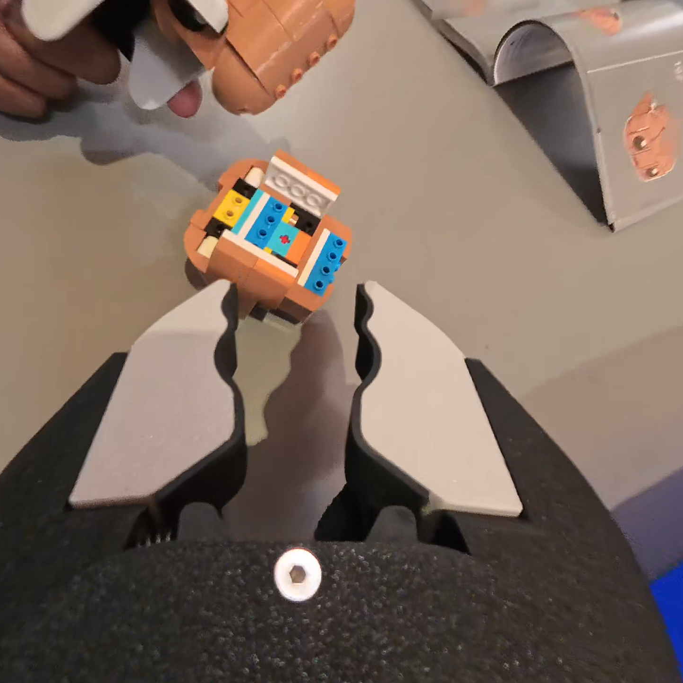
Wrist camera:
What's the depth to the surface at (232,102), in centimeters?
13.0 centimeters

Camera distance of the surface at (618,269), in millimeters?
252 millimeters

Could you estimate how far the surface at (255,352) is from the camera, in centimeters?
17.8 centimeters

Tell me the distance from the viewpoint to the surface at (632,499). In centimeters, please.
20.5 centimeters

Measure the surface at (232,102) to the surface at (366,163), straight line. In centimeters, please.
11.6 centimeters

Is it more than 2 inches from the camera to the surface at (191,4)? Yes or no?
Yes

